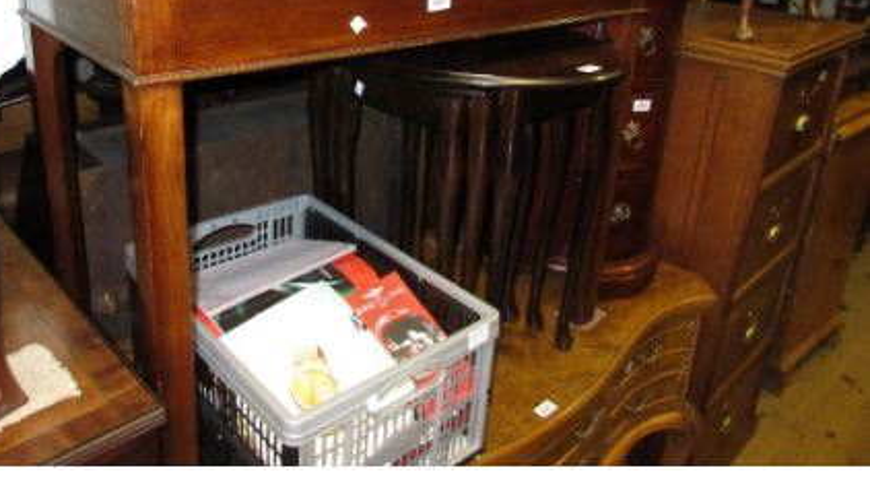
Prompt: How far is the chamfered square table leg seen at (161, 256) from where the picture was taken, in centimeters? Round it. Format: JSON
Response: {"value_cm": 136}

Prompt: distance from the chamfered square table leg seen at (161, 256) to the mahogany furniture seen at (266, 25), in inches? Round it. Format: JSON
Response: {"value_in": 14}

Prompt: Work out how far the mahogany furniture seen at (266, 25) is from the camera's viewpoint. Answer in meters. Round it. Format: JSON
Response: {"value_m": 1.34}

